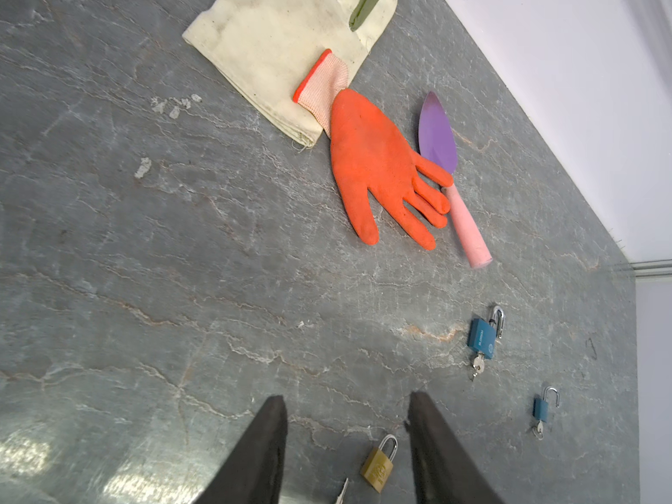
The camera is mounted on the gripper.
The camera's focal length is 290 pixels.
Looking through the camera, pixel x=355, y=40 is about 32.0 cm away.
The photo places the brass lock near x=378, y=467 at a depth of 25.8 cm.
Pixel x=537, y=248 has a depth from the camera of 47.9 cm.
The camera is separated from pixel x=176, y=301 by 20.8 cm.
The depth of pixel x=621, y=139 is 53.8 cm.
